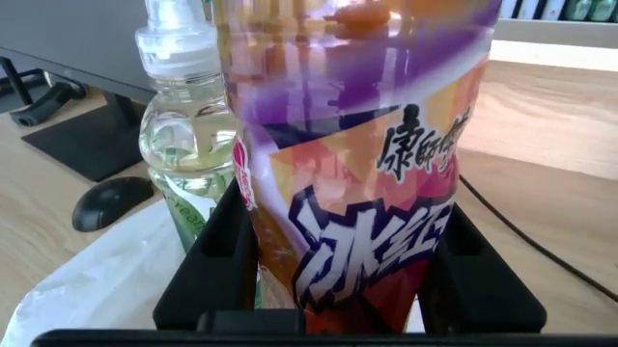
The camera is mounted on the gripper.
the spot at pixel 570,208 camera distance = 36.4 centimeters.
dist the spot at pixel 397,276 to the spot at pixel 328,154 = 4.0 centimeters.
dist the spot at pixel 218,293 to the spot at pixel 433,192 = 5.3 centimeters.
